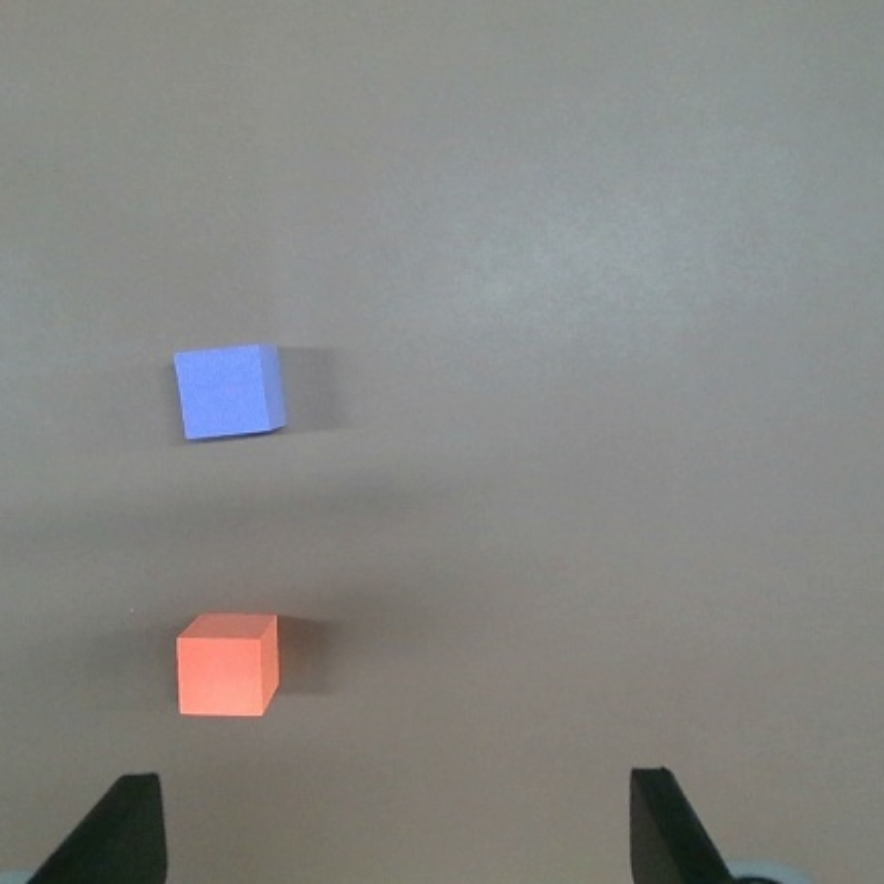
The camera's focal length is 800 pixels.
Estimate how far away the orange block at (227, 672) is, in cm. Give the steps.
True size ≈ 7.7 cm
Opposite edges: (227, 614), (227, 714)
Size in the image = 714 - 614 = 100 px
Depth = focal length * true size / size in the image = 800 * 7.7 / 100 = 61.6 cm
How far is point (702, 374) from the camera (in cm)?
60.2
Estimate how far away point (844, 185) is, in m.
0.577
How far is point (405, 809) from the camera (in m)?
0.667
